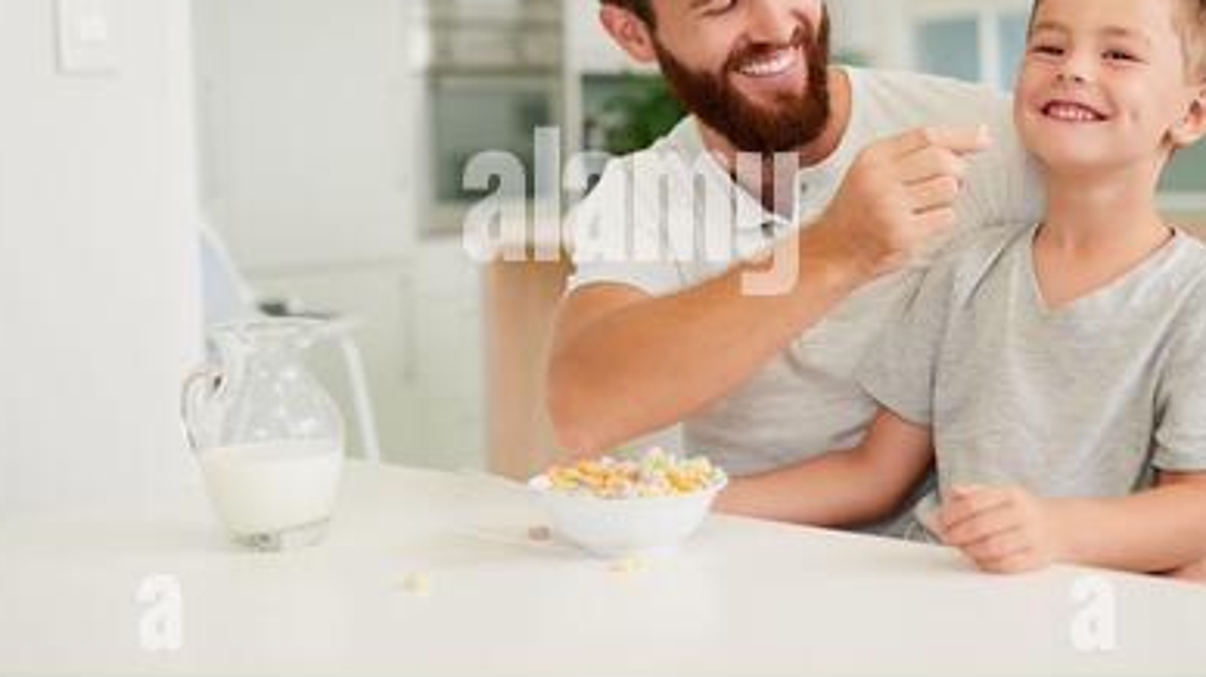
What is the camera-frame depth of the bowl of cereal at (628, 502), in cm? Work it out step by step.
Edges: (543, 513), (728, 479)
Physical span across the line of sight ≈ 14.3 cm
Span in the image = √((728 - 543)² + (513 - 479)²) = 188 px
Focal length ≈ 1540 px
Distance = focal length × physical span / span in the image = 1540 × 14.3 / 188 = 117.1 cm
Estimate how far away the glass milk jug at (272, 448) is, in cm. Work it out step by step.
Edges: (232, 323), (309, 542)
Physical span across the line of sight ≈ 18.9 cm
Span in the image = √((309 - 232)² + (542 - 323)²) = 232 px
Distance = focal length × physical span / span in the image = 1540 × 18.9 / 232 = 125.5 cm
